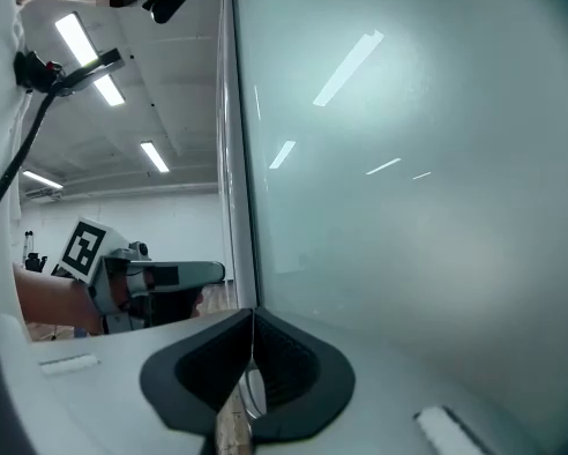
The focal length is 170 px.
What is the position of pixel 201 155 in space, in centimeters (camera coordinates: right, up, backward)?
(-199.8, 179.7, -376.3)

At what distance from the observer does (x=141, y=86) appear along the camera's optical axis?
1843mm

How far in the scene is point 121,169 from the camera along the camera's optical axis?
9.599 ft

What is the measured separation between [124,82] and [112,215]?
9.942 ft

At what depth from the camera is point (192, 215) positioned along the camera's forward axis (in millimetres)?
3836

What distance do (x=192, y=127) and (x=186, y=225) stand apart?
228.6 centimetres

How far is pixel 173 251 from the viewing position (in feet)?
11.76

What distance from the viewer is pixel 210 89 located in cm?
245.9

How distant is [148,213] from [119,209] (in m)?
0.79

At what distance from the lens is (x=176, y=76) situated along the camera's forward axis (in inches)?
77.28

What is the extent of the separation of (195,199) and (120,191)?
1908 mm

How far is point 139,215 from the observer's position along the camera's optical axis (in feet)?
10.82

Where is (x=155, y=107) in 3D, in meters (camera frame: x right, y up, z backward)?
(-2.358, 2.292, -2.319)

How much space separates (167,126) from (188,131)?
468 mm

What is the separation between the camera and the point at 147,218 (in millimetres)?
3379

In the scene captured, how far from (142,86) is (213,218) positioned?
3.20 m

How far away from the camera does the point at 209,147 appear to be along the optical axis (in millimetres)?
3801

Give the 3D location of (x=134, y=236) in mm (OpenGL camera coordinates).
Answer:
(-3531, -237, -3226)
